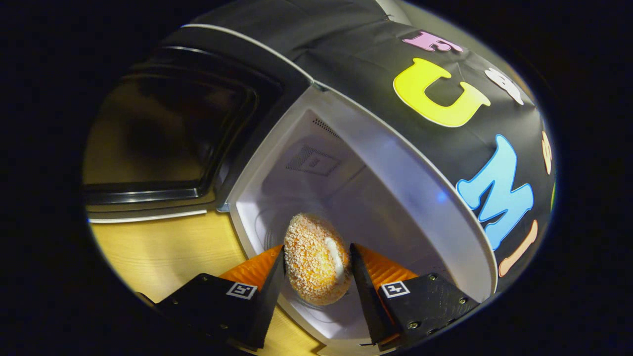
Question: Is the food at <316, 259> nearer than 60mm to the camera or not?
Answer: no

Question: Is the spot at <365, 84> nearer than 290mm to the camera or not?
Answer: no

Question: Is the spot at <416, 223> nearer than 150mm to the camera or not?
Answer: yes

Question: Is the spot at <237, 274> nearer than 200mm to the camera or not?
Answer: yes

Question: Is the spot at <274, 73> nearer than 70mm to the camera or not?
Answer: no

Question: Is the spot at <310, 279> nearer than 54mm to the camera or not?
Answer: no

